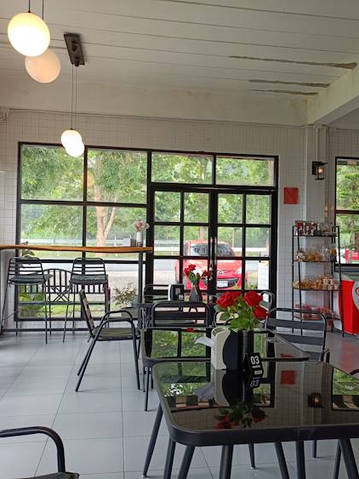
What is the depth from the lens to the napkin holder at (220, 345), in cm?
175.1
